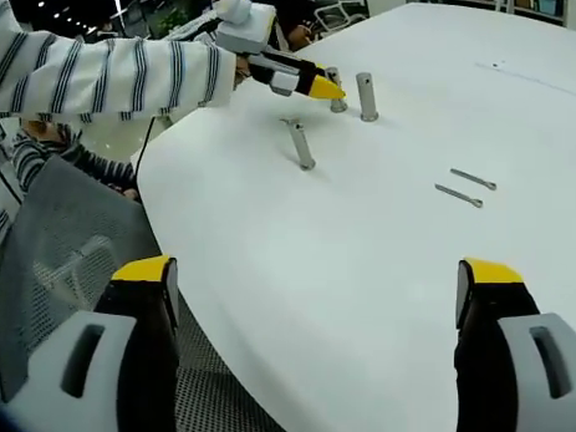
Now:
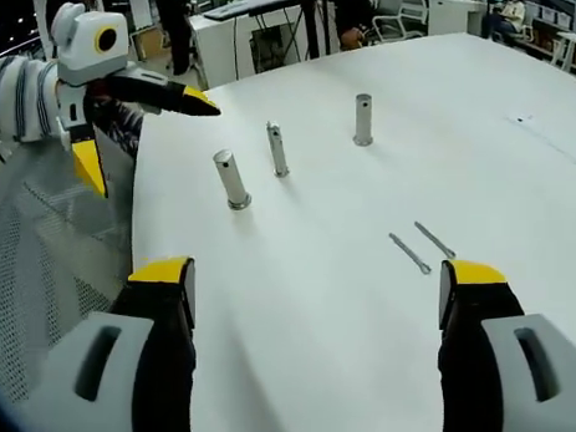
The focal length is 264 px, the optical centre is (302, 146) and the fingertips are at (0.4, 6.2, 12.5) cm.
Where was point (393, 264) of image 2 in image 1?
[449, 208]
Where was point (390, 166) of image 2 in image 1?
[403, 131]
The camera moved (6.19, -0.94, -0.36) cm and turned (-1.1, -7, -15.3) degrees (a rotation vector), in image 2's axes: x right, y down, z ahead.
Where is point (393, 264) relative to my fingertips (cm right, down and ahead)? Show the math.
Match in image 1: (449, 208)
Lens distortion: too large to triangulate
Depth ≈ 19.7 cm
Right of the camera ≈ 7.6 cm
Down from the camera ≈ 9.9 cm
From the fingertips = (right, down, depth) - fingertips = (7.6, 9.9, 19.7) - (0.4, 6.2, 12.5) = (7.2, 3.7, 7.2) cm
Is that point where the fingertips would close? no
